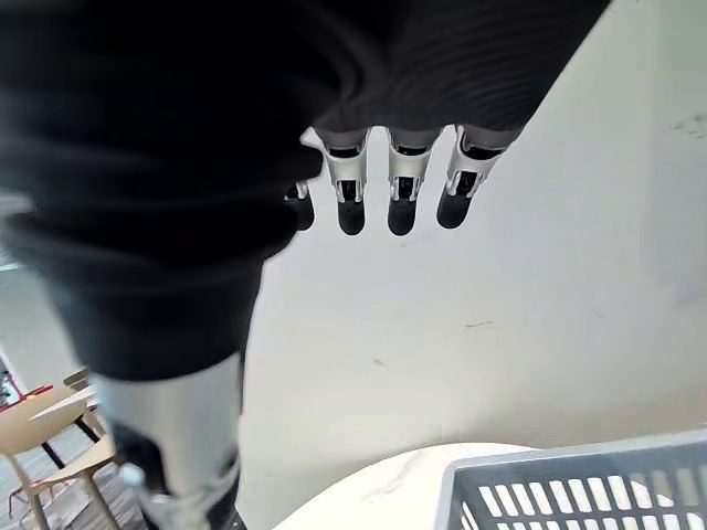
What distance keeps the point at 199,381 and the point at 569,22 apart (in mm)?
97

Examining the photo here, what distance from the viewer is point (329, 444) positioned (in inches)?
28.25

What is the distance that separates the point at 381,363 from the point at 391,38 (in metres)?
0.60

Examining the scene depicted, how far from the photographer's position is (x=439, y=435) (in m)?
0.65

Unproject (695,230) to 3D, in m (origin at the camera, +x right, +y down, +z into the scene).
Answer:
(0.469, -0.064, 0.438)

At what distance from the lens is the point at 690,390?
49.9 cm

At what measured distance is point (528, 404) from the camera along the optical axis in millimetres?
580

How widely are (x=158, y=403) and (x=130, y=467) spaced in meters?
0.02

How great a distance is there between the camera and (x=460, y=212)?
16.1 centimetres

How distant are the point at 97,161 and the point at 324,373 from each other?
25.18 inches

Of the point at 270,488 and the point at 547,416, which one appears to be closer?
the point at 547,416

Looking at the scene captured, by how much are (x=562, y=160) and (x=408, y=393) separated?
0.45 m

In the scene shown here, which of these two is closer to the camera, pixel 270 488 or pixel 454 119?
pixel 454 119

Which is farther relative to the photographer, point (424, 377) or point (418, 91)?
point (424, 377)

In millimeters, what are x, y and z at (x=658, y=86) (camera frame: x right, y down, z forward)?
(378, -230, 391)

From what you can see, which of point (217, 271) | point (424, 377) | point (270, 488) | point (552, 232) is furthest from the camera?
point (270, 488)

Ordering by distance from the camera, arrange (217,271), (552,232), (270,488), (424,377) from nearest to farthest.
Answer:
(217,271)
(552,232)
(424,377)
(270,488)

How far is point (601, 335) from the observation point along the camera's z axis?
510 mm

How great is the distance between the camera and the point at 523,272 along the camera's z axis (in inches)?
19.98

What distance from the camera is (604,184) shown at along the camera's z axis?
1.454 ft

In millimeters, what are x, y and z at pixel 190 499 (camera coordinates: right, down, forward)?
(-38, 55, 82)

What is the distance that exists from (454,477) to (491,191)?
37.4cm

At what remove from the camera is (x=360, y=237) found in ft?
1.79
